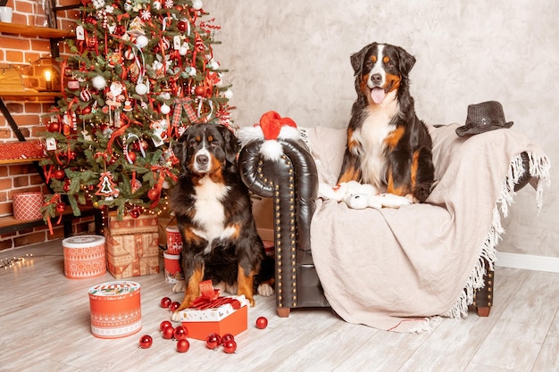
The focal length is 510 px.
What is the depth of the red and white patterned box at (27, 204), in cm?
401.6
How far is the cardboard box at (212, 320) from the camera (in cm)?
241.8
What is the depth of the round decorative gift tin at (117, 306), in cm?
244.7
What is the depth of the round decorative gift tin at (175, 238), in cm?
331.1
